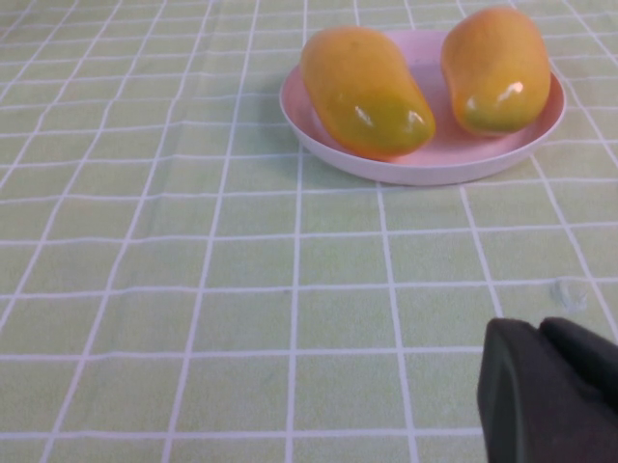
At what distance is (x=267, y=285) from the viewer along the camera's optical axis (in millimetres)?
297

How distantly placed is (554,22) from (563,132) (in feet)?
0.599

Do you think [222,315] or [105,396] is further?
[222,315]

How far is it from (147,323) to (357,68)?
0.627 ft

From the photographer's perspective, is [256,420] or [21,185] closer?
[256,420]

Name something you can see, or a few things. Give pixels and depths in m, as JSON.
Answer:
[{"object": "pink plate", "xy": [426, 169], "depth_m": 0.333}]

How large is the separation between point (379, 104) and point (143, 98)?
21.2 centimetres

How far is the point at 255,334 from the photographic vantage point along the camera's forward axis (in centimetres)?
27.4

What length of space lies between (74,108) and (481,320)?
13.63 inches

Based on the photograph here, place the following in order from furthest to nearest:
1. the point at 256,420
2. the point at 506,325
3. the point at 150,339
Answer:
the point at 150,339 → the point at 256,420 → the point at 506,325

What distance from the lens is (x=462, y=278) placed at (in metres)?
0.291

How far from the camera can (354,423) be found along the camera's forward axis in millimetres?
236

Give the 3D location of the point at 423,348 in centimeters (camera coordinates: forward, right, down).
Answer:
(26.1, 5.3, 4.9)

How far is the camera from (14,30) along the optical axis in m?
0.591

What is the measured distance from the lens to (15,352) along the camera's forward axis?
277mm

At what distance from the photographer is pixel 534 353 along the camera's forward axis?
95 millimetres

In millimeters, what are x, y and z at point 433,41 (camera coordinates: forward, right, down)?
(460, 100, -155)

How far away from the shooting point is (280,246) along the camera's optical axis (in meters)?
0.319
